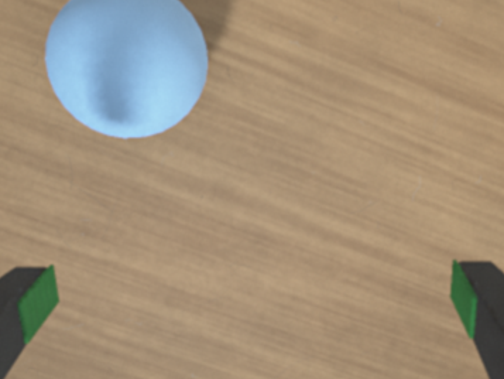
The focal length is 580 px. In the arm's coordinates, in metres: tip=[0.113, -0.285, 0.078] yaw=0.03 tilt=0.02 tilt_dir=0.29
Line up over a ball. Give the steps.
Ball: at (126, 58)
Going straight down, the gripper lands at: (267, 169)
Error right in the image ≈ -0.029 m
Error up in the image ≈ 0.040 m
Image right, in the arm's axes = (cos(yaw), sin(yaw)) = (cos(0.03), sin(0.03)) = (1.000, 0.030)
Image up, in the arm's axes = (-sin(yaw), cos(yaw)) = (-0.030, 1.000)
Move = error right × image right + error up × image up = -0.029 × (1.000, 0.030) + 0.040 × (-0.030, 1.000) = (-0.030, 0.039) m
Target = tip + move = (0.113, -0.285) + (-0.030, 0.039) = (0.083, -0.246) m
Length of the move = √((-0.030)² + 0.039²) = 0.049 m
Lined up to begin with (within 0.02 m)? 0.049 ≥ 0.02, so no
